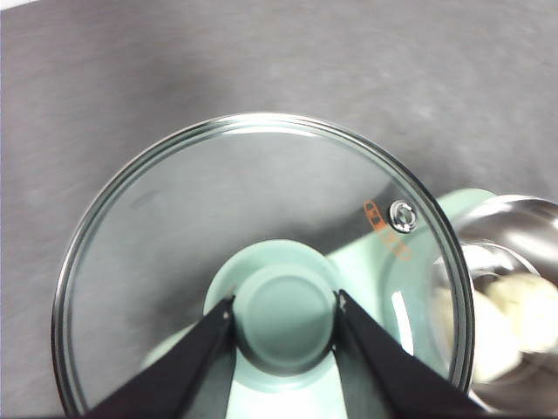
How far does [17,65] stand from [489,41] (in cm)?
53.1

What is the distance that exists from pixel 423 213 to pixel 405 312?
2.06 inches

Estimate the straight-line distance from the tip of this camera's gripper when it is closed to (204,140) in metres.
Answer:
0.086

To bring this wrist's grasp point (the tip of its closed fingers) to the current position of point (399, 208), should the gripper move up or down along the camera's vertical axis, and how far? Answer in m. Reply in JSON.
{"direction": "up", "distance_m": 0.030}

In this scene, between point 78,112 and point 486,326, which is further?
point 78,112

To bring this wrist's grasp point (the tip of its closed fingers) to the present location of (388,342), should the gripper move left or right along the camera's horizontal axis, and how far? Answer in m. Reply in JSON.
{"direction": "right", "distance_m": 0.022}

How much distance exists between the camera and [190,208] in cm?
38.6

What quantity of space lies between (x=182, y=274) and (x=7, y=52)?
0.946ft

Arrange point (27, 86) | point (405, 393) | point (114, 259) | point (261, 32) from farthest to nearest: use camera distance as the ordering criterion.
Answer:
point (261, 32)
point (27, 86)
point (114, 259)
point (405, 393)

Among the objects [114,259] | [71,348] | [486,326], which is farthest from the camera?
[114,259]

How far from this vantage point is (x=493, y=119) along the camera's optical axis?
1.516 ft

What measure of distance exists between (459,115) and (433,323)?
1.125ft

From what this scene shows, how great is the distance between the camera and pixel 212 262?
373 mm

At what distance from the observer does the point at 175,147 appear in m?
0.168

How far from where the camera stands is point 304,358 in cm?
10.3

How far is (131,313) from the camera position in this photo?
35.6cm

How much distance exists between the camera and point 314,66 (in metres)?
0.446

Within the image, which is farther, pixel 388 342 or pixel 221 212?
pixel 221 212

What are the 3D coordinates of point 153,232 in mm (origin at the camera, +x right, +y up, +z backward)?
(-126, -22, -377)

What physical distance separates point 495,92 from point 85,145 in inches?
18.00

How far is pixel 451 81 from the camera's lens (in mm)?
466

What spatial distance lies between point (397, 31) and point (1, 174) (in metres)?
0.448

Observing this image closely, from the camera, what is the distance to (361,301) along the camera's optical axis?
0.704 feet

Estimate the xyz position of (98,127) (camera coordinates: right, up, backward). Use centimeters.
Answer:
(-18.6, 8.1, -39.4)

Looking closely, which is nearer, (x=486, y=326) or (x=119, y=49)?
(x=486, y=326)

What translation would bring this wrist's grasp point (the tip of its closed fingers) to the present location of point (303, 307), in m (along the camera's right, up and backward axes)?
(0.004, 0.003, 0.017)

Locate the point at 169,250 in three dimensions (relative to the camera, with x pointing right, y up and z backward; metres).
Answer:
(-0.109, -0.039, -0.374)
